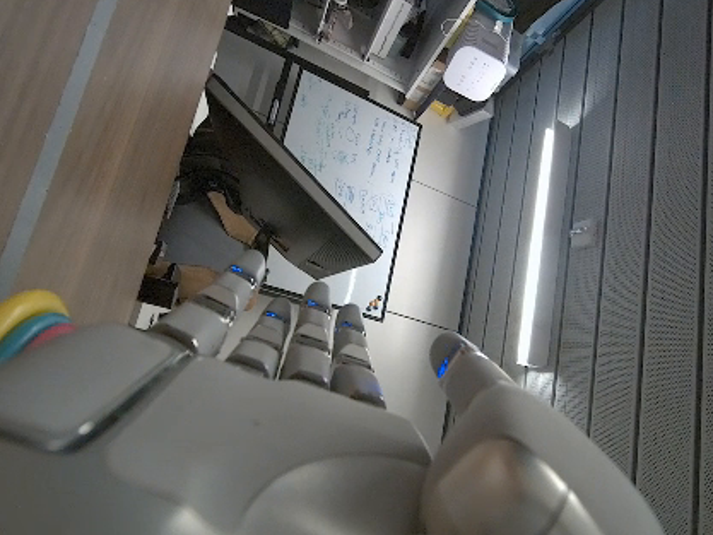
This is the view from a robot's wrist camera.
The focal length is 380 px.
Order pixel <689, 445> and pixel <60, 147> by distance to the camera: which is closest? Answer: pixel <60, 147>
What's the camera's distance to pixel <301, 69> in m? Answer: 2.24
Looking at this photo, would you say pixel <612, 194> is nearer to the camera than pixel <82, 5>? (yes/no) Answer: No
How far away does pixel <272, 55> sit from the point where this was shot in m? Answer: 2.28
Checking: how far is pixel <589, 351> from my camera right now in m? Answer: 1.59
